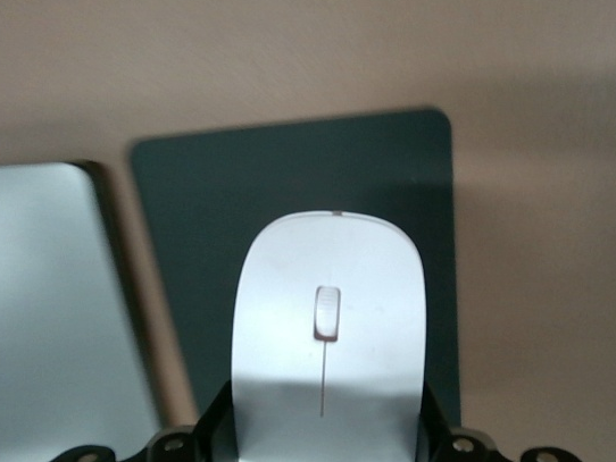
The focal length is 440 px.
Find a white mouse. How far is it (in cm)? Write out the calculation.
Position in the image: (330, 325)
Edges: (232, 364), (423, 364)
Size in the image = 423 - 232 = 191 px
Real size ≈ 5.4 cm
Distance = focal length × real size / size in the image = 440 × 5.4 / 191 = 12.4 cm
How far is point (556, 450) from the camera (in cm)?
11.0
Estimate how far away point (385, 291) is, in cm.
12.1
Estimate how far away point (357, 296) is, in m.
0.121
